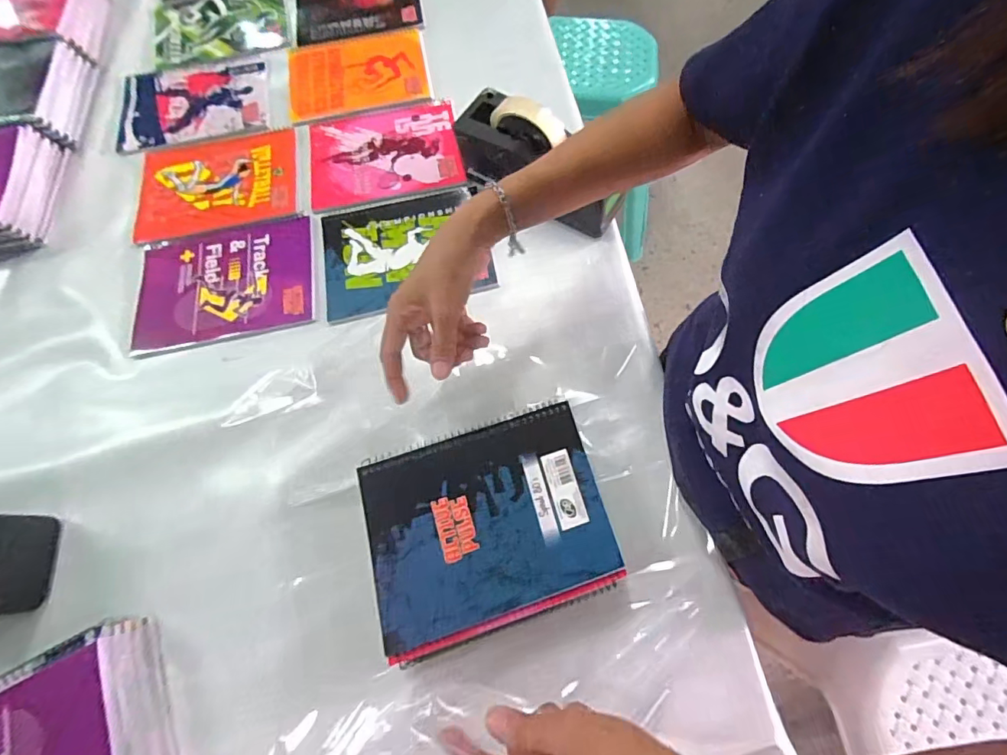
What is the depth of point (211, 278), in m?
0.58
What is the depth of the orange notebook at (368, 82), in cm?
72.5
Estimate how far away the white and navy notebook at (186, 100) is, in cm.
70.3
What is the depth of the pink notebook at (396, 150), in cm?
66.4
